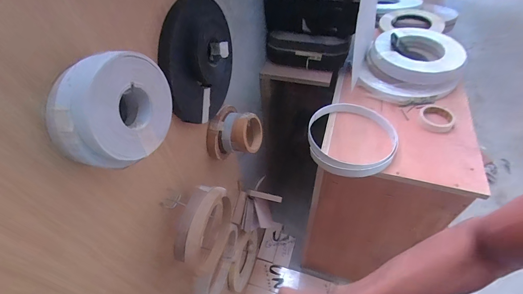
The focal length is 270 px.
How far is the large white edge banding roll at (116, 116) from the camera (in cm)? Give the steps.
Edge pixels: (45, 109), (172, 109)
Real span ≈ 14.6 cm
Apparent span = 172 - 45 = 127 px
Depth = focal length × real span / apparent span = 270 × 14.6 / 127 = 31.0 cm
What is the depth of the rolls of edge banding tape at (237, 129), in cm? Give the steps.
Edge pixels: (206, 133), (262, 133)
Real span ≈ 13.6 cm
Apparent span = 262 - 206 = 56 px
Depth = focal length × real span / apparent span = 270 × 13.6 / 56 = 65.6 cm
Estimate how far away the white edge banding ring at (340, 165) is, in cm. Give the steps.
Edge pixels: (307, 140), (398, 140)
Real span ≈ 25.2 cm
Apparent span = 398 - 307 = 91 px
Depth = focal length × real span / apparent span = 270 × 25.2 / 91 = 74.8 cm
